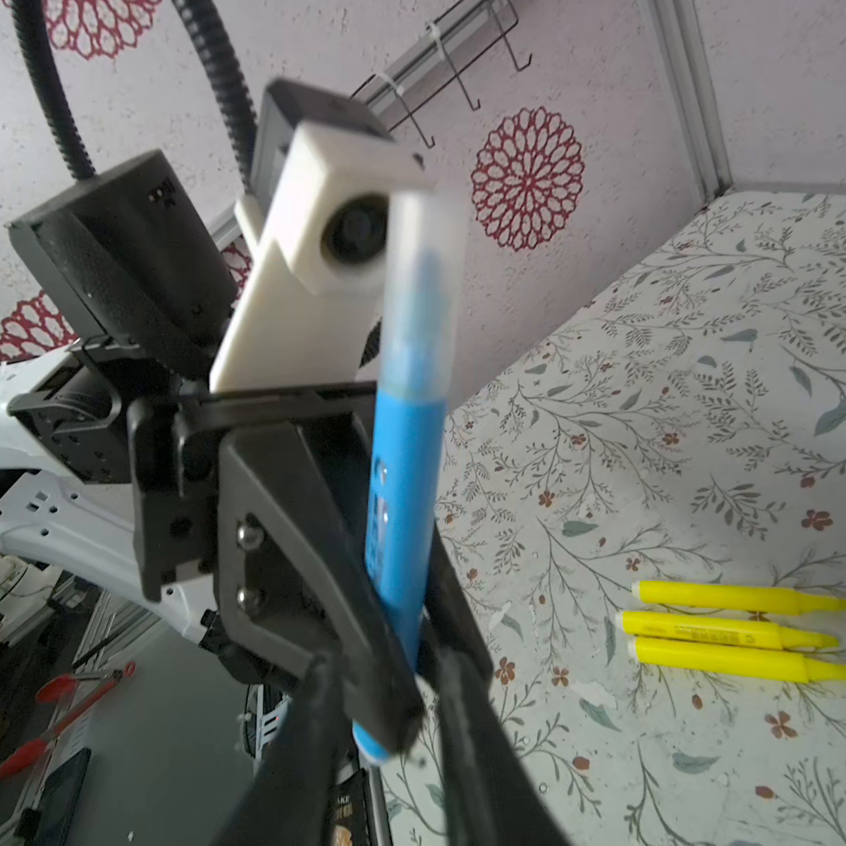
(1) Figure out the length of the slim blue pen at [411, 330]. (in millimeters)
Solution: That's around 88 millimeters.
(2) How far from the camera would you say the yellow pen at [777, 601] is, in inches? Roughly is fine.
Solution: It's roughly 12 inches from the lens.
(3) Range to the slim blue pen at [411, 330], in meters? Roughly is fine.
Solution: The camera is 0.09 meters from the slim blue pen at [411, 330].
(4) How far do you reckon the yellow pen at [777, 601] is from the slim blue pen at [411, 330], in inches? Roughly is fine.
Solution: My estimate is 14 inches.
